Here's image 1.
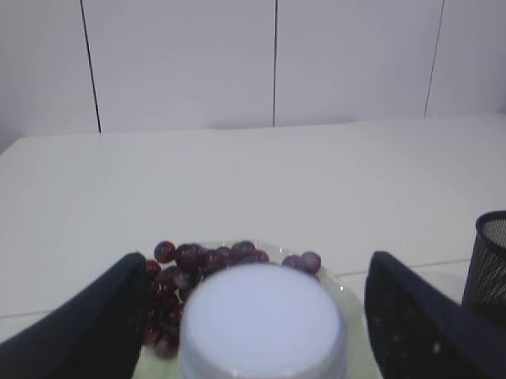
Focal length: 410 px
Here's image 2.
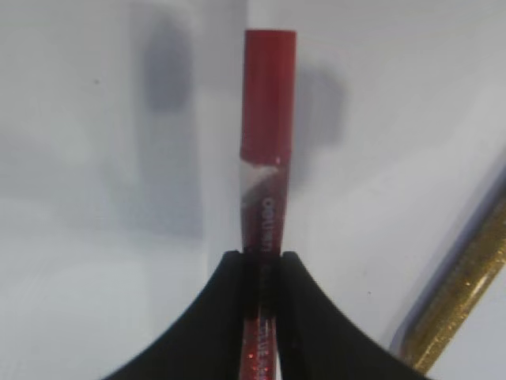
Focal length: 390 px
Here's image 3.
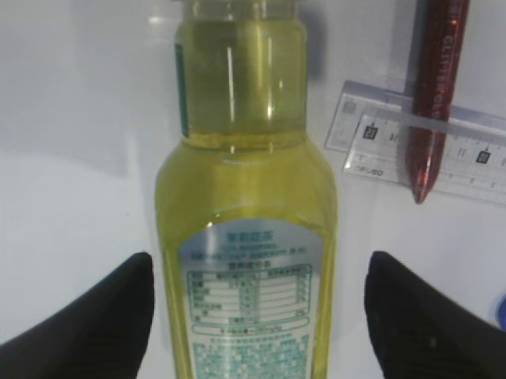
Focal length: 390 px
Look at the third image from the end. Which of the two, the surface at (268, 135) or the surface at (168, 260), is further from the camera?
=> the surface at (268, 135)
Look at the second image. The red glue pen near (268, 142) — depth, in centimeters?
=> 10.0 centimeters
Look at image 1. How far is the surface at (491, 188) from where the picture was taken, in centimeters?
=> 65.7 centimeters
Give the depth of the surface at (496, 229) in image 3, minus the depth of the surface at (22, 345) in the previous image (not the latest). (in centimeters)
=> 4.6 centimeters
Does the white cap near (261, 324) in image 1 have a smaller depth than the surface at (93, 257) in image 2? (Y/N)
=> Y
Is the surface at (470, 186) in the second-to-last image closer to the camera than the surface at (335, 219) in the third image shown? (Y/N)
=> Y
